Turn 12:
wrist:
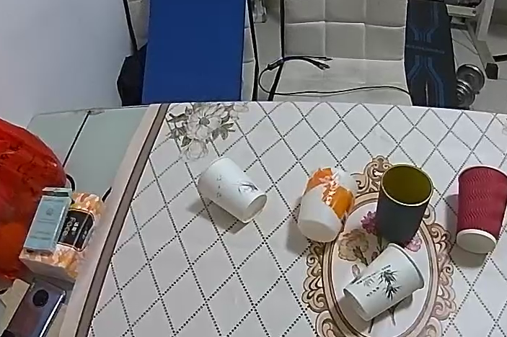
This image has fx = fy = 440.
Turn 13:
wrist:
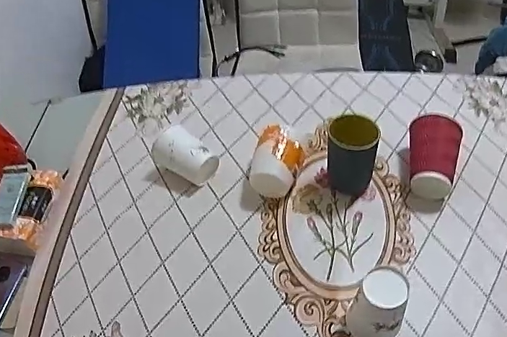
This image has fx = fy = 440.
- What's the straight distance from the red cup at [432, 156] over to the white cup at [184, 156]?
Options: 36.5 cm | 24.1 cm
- 36.5 cm
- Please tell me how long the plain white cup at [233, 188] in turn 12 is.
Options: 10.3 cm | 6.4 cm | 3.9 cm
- 10.3 cm
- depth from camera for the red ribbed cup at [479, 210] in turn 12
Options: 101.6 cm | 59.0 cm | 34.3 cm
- 59.0 cm
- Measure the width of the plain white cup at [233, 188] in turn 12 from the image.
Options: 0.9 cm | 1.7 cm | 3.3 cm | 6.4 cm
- 6.4 cm
